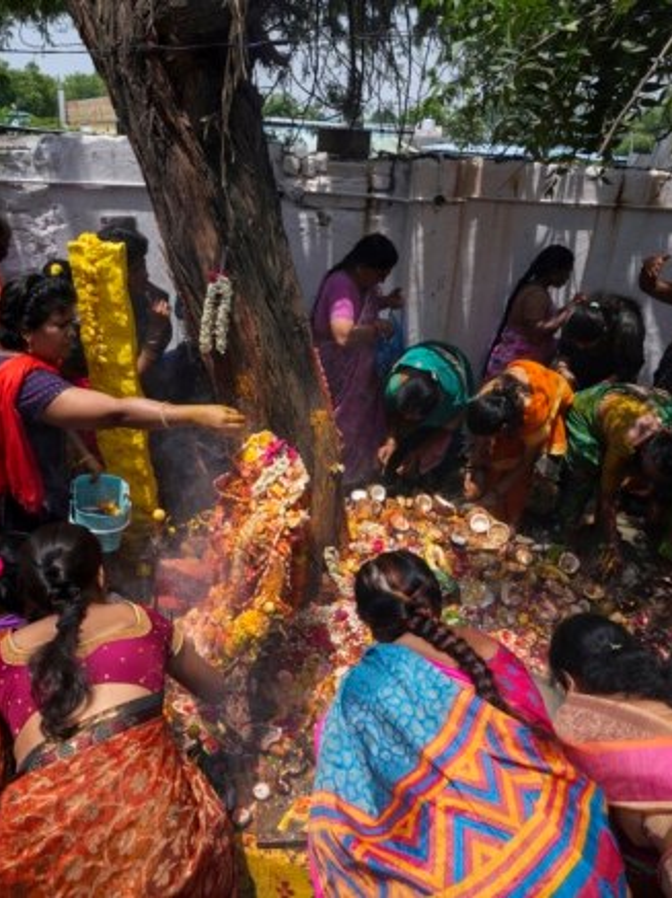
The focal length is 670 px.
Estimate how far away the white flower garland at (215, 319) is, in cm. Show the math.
Endpoints: (222, 272), (210, 355)
True size ≈ 33.8 cm
Apparent size = sqrt((222 - 210)^2 + (355 - 272)^2) = 84 px
Depth = focal length * true size / apparent size = 670 * 33.8 / 84 = 269.6 cm
